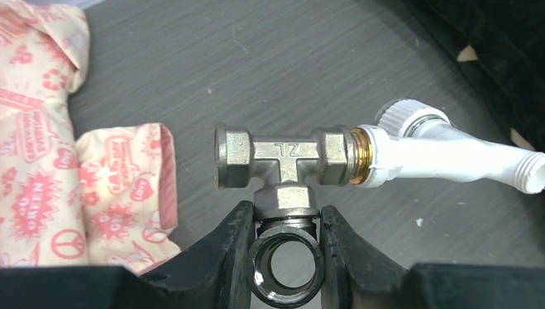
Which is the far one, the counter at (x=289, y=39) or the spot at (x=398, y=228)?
The counter at (x=289, y=39).

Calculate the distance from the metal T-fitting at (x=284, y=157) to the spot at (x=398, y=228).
344 millimetres.

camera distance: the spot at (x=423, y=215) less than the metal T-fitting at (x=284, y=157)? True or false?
False.

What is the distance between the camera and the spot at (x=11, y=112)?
424 millimetres.

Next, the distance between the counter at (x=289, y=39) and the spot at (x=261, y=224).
438 millimetres.

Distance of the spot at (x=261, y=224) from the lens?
129 millimetres.

